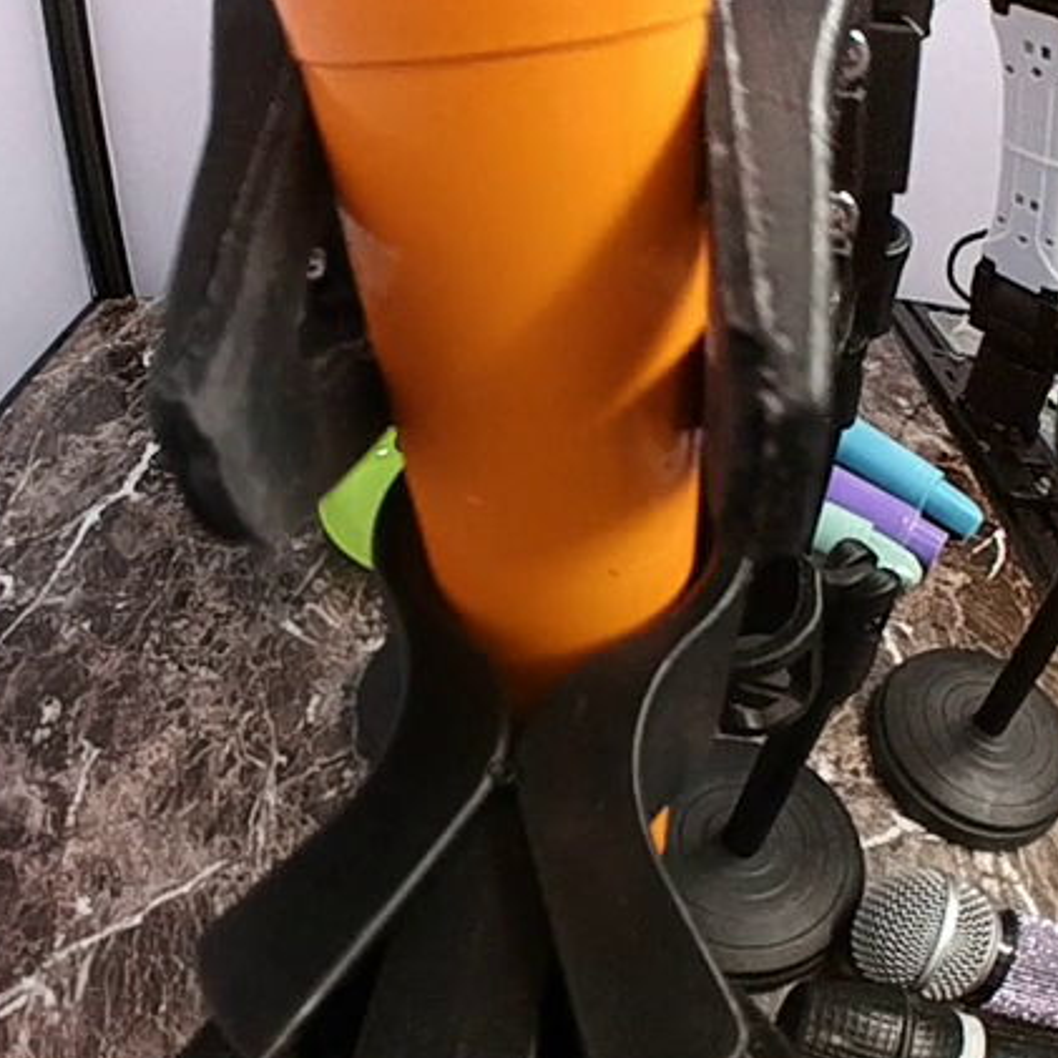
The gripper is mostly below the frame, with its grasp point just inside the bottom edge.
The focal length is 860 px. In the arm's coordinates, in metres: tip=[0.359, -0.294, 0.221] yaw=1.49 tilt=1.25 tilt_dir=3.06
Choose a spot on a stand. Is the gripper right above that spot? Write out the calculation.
Stand: pixel (971, 742)
Spot straight below the gripper: (487, 1033)
Gap right in the picture ≈ 0.224 m
Gap up in the picture ≈ 0.170 m
Picture right, in the arm's axes = (cos(yaw), sin(yaw)) = (cos(1.49), sin(1.49)) = (0.081, 0.997)
Picture up, in the arm's axes = (-sin(yaw), cos(yaw)) = (-0.997, 0.081)
Move = gap right * picture right + gap up * picture up = 0.224 * (0.081, 0.997) + 0.170 * (-0.997, 0.081) = (-0.151, 0.237) m
Target = tip + move = (0.359, -0.294) + (-0.151, 0.237) = (0.208, -0.057) m
Distance to move = sqrt((-0.151)^2 + 0.237^2) = 0.281 m
Lined up (within 0.02 m)? 0.281 >= 0.02, so no
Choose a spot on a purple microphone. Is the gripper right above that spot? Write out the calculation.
Purple microphone: pixel (926, 936)
Spot straight below the gripper: (487, 1033)
Gap right in the picture ≈ 0.154 m
Gap up in the picture ≈ 0.071 m
Picture right, in the arm's axes = (cos(yaw), sin(yaw)) = (cos(1.49), sin(1.49)) = (0.081, 0.997)
Picture up, in the arm's axes = (-sin(yaw), cos(yaw)) = (-0.997, 0.081)
Move = gap right * picture right + gap up * picture up = 0.154 * (0.081, 0.997) + 0.071 * (-0.997, 0.081) = (-0.058, 0.159) m
Target = tip + move = (0.359, -0.294) + (-0.058, 0.159) = (0.301, -0.135) m
Distance to move = sqrt((-0.058)^2 + 0.159^2) = 0.169 m
Lined up (within 0.02 m)? 0.169 >= 0.02, so no
